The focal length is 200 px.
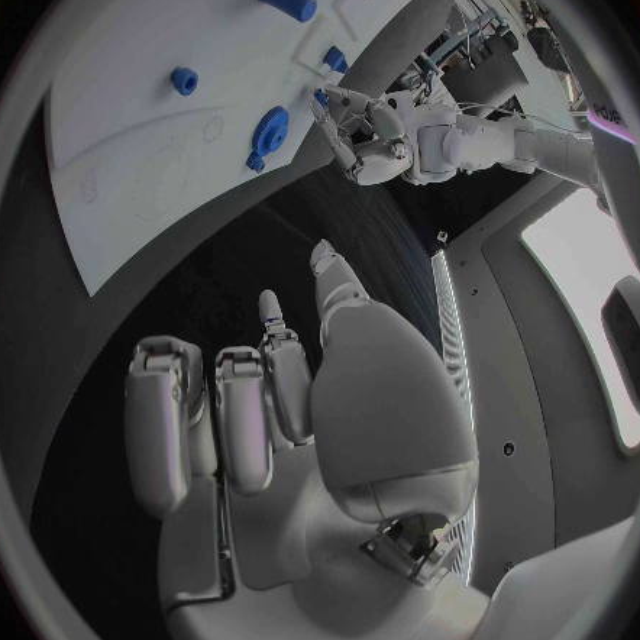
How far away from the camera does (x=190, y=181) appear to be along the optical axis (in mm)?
162

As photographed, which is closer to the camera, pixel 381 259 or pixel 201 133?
pixel 201 133

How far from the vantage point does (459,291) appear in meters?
2.019

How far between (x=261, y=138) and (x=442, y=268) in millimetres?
2887

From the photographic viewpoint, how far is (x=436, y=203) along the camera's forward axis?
2153mm

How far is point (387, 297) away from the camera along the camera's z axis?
1239 millimetres

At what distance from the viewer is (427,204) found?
7.197 ft

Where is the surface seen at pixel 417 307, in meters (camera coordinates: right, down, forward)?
(0.873, -0.093, 1.617)

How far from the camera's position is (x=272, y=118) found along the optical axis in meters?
0.188

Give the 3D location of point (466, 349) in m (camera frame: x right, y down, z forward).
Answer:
(1.500, 0.231, 1.648)

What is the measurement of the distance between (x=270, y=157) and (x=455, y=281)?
2.600 meters

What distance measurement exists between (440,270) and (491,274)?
2.544 feet

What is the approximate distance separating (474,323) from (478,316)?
8.4cm

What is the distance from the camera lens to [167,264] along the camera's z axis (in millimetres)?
217

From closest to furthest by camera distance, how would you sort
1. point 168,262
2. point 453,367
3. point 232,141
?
1. point 232,141
2. point 168,262
3. point 453,367

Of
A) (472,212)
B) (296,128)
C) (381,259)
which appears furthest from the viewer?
(472,212)

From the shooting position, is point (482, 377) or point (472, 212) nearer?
point (482, 377)

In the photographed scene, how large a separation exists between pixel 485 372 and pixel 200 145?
2.124 meters

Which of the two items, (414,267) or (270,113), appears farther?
(414,267)

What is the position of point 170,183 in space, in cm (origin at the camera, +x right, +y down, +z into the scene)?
(-14.2, -10.5, 13.7)

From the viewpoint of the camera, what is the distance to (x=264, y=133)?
0.650 feet

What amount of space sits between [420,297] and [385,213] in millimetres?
737

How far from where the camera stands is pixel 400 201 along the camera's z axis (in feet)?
7.288
